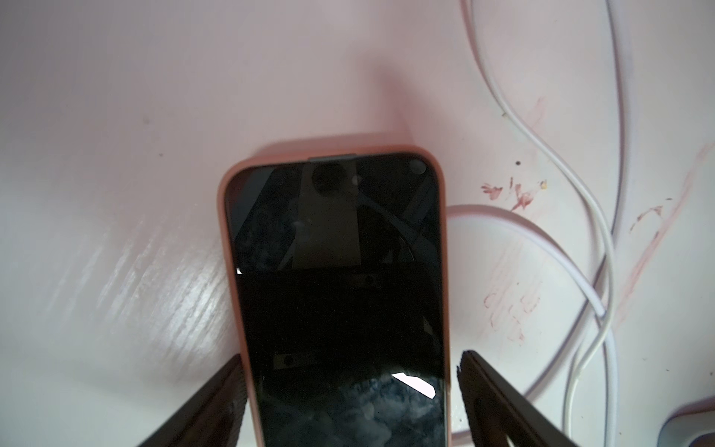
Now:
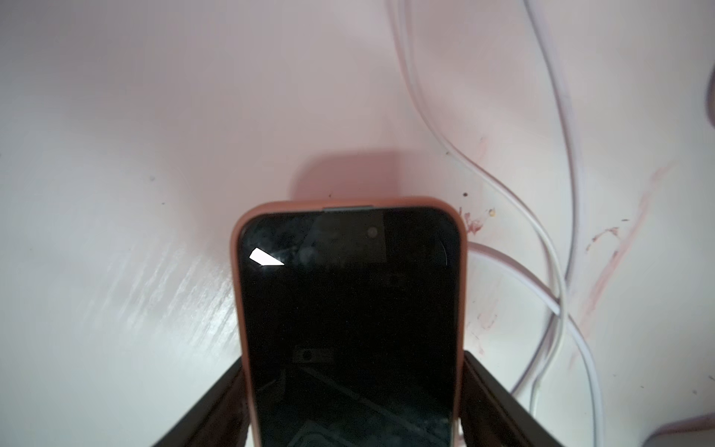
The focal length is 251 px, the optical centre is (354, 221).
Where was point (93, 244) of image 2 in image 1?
[63, 205]
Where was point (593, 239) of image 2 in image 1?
[638, 218]
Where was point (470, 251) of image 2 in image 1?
[518, 227]
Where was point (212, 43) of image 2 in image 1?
out of view
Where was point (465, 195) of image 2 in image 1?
[517, 163]
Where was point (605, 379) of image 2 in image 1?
[635, 363]
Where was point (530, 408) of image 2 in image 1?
[563, 395]
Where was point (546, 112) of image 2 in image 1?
[605, 75]
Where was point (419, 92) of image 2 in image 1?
[476, 38]
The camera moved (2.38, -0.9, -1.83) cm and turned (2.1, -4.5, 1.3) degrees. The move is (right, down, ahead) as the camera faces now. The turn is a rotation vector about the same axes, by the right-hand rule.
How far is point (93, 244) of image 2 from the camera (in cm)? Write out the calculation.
Match in image 1: (63, 205)
Lens distortion: small
With the camera's turn undone = (63, 205) rotated by (-2.1, 4.5, -1.3) degrees = (106, 221)
Parallax in y = 221 - 244 = -23 px
Pixels from centre = 221 - 221 = 0 px
Depth = (focal length × move down - pixels from centre × move ahead) / parallax = (251 × (-0.9) - 0 × (-1.83)) / (-23) = (-225.9 - 0) / (-23) = -225.9 / (-23) = 9.8 cm
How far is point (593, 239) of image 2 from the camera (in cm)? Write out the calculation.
Match in image 1: (638, 218)
Lens distortion: small
With the camera's turn undone = (638, 218) rotated by (-2.1, 4.5, -1.3) degrees = (687, 220)
Parallax in x = 687 - 593 = 94 px
Pixels from centre = 687 - 354 = 333 px
Depth = (focal length × move right - pixels from centre × move ahead) / parallax = (251 × 2.38 - 333 × (-1.83)) / 94 = (597.38 - (-609.39)) / 94 = 1206.77 / 94 = 12.8 cm
